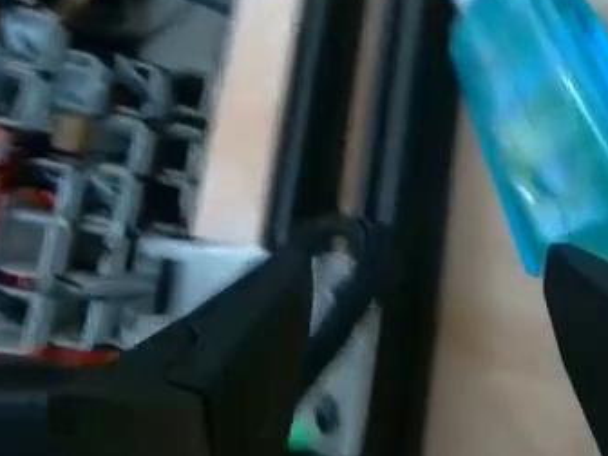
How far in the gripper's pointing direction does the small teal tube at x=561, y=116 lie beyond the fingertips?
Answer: 2.3cm
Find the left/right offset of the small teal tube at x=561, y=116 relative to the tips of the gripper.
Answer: right 3.0cm
